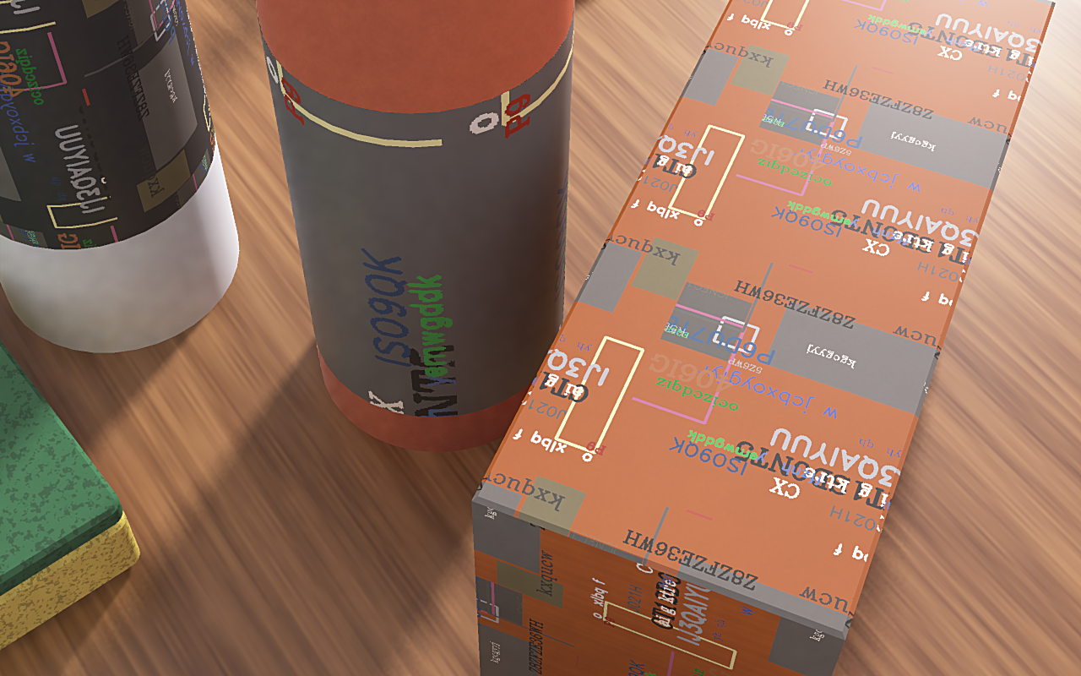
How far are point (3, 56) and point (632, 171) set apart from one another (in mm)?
175

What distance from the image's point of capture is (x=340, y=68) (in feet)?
0.898

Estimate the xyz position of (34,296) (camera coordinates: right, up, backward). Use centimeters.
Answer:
(-12.1, 1.0, -37.3)

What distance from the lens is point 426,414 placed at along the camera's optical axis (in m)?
0.357

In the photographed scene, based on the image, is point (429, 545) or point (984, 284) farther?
point (984, 284)

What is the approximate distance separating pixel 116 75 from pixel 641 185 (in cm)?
11.3

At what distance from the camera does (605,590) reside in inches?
10.16

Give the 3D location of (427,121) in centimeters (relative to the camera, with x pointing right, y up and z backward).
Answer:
(-2.0, 3.9, -28.1)

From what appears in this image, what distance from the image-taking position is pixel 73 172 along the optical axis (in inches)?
13.19

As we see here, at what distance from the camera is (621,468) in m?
0.256

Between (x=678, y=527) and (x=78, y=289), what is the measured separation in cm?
18.0

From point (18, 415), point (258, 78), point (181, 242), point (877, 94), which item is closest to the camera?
point (877, 94)

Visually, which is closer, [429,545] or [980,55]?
[980,55]

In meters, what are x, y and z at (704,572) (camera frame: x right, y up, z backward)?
(0.026, -0.037, -0.245)

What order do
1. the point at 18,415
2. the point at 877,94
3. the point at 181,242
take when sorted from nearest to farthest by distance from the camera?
the point at 877,94
the point at 18,415
the point at 181,242

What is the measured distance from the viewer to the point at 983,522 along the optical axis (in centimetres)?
36.1

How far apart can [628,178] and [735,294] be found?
5.89 inches

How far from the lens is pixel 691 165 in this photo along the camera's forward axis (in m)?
0.296

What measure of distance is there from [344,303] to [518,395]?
5.2 centimetres

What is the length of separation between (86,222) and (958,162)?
0.187 metres

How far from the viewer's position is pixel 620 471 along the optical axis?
10.07 inches

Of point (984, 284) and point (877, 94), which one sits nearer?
point (877, 94)

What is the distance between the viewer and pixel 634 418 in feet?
0.859
